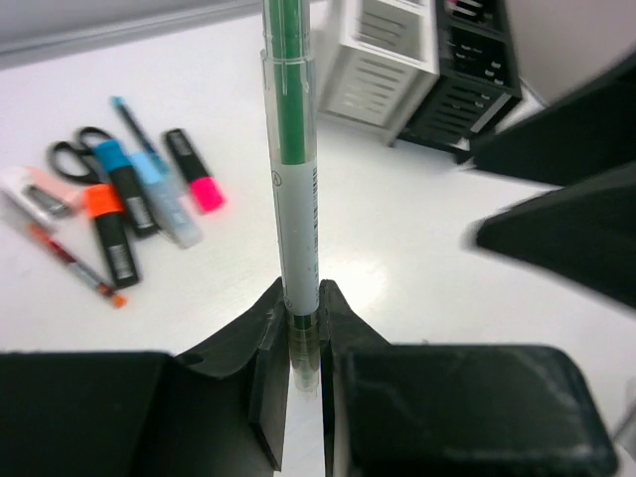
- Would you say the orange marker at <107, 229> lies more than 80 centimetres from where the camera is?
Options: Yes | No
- No
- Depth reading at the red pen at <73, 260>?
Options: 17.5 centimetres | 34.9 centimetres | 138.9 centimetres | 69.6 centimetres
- 34.9 centimetres
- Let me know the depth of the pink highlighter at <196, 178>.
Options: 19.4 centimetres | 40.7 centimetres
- 40.7 centimetres
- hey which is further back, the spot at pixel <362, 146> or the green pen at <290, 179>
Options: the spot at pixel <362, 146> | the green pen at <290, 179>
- the spot at pixel <362, 146>
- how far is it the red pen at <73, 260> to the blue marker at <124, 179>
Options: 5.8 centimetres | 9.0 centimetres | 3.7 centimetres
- 9.0 centimetres
